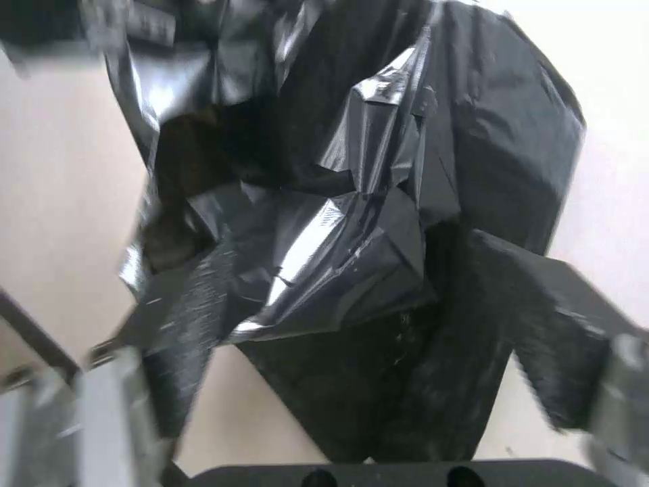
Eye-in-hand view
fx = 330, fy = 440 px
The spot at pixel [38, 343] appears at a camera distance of 64 cm.
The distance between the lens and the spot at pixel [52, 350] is 64 cm.
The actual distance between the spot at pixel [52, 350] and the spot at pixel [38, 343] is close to 3 cm.
